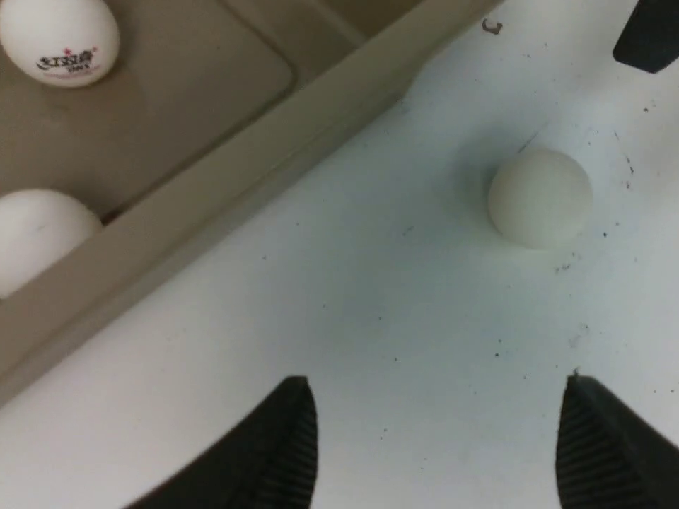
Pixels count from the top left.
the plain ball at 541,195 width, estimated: 41 mm.
